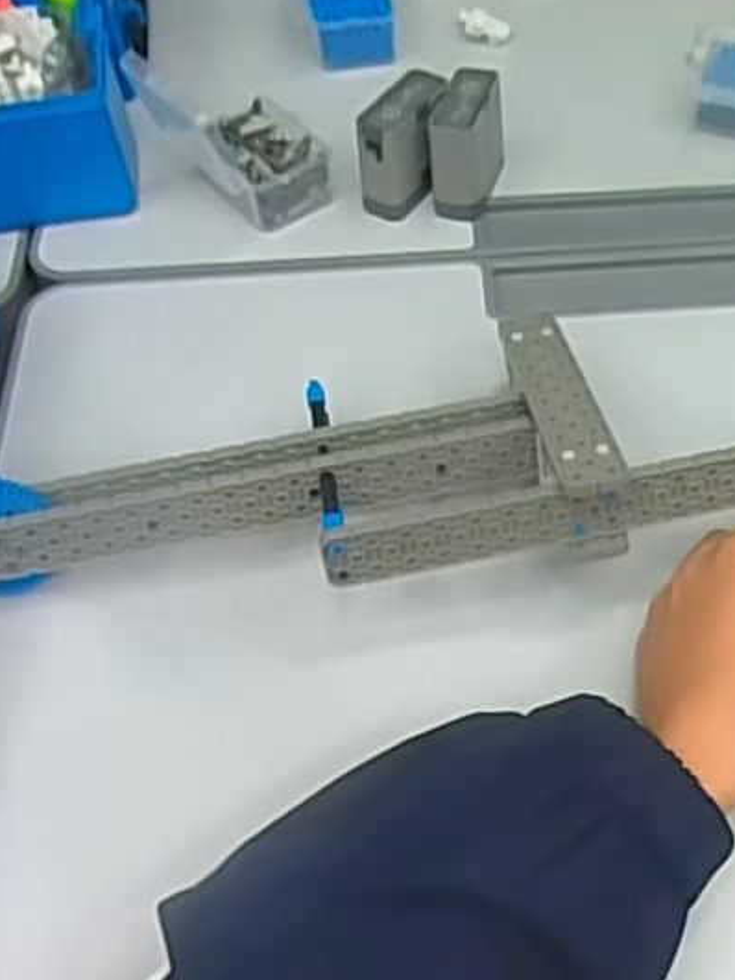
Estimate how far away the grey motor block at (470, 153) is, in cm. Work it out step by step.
Edge pixels: (464, 67), (472, 220)
Actual size ≈ 7.8 cm
Size in pixels = sqrt((472 - 464)^2 + (220 - 67)^2) = 153 px
Focal length ≈ 1090 px
Depth = focal length * actual size / size in pixels = 1090 * 7.8 / 153 = 55.6 cm
